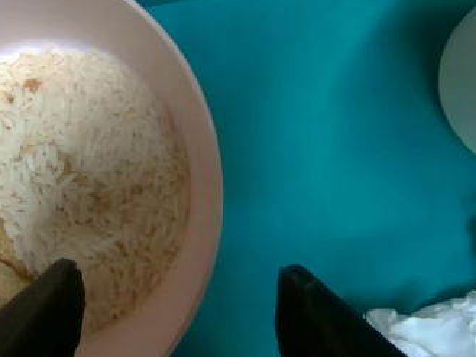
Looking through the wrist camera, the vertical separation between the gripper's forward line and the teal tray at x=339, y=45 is 2.6 cm up.
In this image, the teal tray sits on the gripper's right.
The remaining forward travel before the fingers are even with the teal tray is 7.6 cm.
